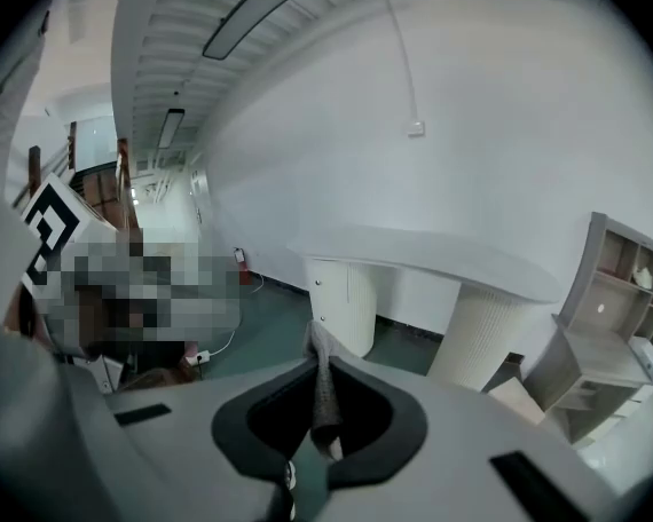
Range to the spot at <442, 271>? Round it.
0.4 m.

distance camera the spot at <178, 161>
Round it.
3.0 m.

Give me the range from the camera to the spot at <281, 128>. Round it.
1.3 m.

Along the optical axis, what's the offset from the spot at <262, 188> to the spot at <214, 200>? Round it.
0.8 m.

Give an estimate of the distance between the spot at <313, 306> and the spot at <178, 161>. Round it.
4.7 m.

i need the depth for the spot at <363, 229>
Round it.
1.0 m.

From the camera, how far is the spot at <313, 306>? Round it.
0.9 m.

